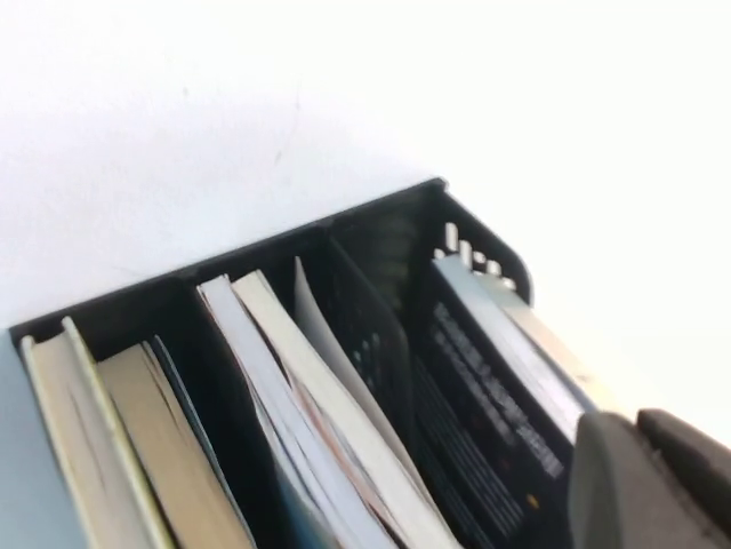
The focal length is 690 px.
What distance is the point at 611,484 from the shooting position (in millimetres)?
90

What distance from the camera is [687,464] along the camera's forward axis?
0.304ft

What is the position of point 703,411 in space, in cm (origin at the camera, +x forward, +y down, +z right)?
(70.3, 12.2, 34.3)

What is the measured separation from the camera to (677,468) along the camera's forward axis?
0.092 meters

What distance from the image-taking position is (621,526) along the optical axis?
80 mm

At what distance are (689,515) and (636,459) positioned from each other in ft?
0.043

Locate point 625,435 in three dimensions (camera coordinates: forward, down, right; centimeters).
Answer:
(10.0, 2.1, 3.8)

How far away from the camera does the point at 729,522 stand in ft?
0.277

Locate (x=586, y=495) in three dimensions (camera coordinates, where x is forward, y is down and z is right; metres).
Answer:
(0.106, 0.031, 0.034)

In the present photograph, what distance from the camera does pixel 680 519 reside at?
3.09 inches

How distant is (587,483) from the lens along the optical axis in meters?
0.106

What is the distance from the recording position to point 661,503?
8.2 centimetres

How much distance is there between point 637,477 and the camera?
0.088 metres
